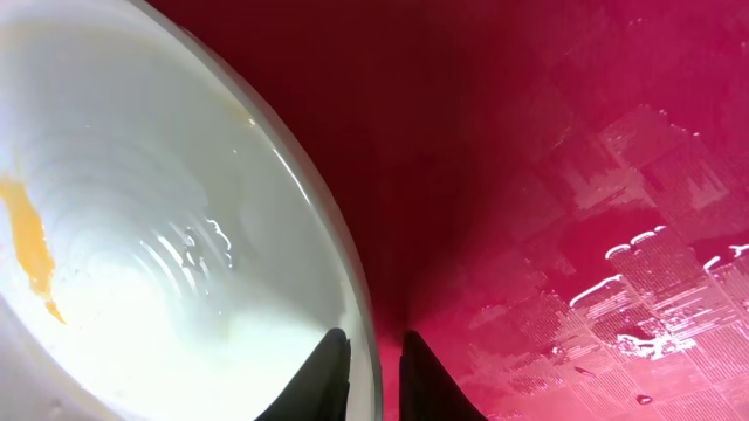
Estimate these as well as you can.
Do we move right or left to line up with the white plate near <206, 280>?
left
